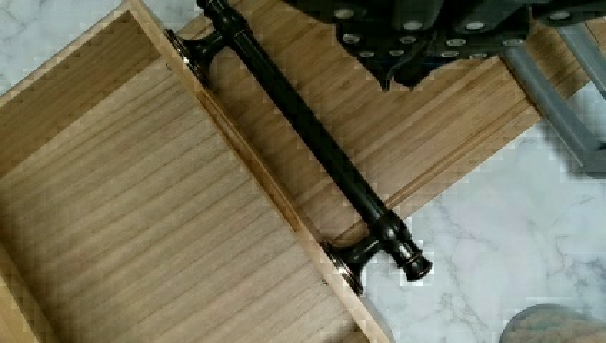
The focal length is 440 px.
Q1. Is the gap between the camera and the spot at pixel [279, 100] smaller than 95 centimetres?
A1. yes

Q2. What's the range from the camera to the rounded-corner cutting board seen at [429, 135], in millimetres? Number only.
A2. 431

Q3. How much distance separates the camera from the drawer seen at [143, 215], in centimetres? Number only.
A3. 44.3

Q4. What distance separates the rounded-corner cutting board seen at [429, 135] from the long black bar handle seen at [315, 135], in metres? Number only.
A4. 0.124

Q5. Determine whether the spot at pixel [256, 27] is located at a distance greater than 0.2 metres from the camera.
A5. yes

